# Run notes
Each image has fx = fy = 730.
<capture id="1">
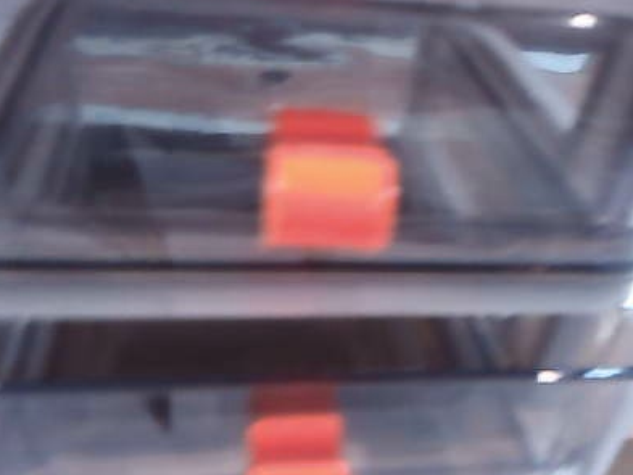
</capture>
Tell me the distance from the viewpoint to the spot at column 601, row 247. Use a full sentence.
Along the camera's viewing axis, the spot at column 601, row 247 is 130 millimeters out.

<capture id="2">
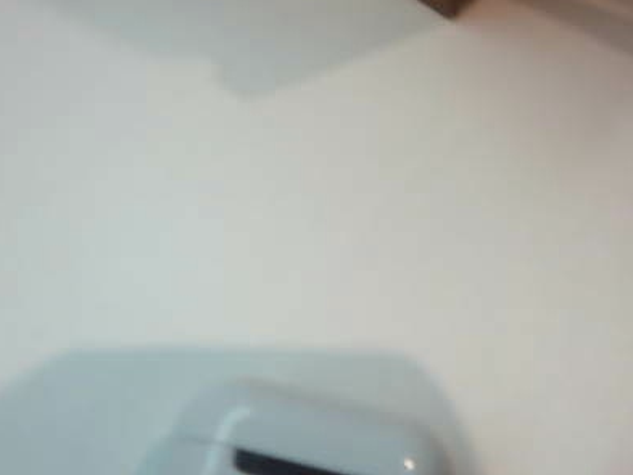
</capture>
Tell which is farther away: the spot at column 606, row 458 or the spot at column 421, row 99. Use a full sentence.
When the spot at column 606, row 458 and the spot at column 421, row 99 are compared by camera distance, the farther is the spot at column 421, row 99.

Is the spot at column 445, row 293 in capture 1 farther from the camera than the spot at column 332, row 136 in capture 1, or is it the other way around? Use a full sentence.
Looking at the spot at column 445, row 293 in capture 1 and the spot at column 332, row 136 in capture 1, the one further back is the spot at column 445, row 293 in capture 1.

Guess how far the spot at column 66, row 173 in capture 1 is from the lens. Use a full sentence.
The spot at column 66, row 173 in capture 1 has a depth from the camera of 107 millimeters.

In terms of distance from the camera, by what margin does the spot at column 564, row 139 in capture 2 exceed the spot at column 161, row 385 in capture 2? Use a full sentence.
The spot at column 564, row 139 in capture 2 is farther from the camera than the spot at column 161, row 385 in capture 2 by 39 millimeters.

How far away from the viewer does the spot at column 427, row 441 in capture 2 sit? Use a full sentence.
The distance from the camera to the spot at column 427, row 441 in capture 2 is 127 millimeters.

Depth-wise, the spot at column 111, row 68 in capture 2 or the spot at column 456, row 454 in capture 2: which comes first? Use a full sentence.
The nearer to the camera, of the spot at column 111, row 68 in capture 2 and the spot at column 456, row 454 in capture 2, is the spot at column 456, row 454 in capture 2.

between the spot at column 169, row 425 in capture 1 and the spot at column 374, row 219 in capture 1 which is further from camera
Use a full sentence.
Of the spot at column 169, row 425 in capture 1 and the spot at column 374, row 219 in capture 1, the one with the larger depth is the spot at column 169, row 425 in capture 1.

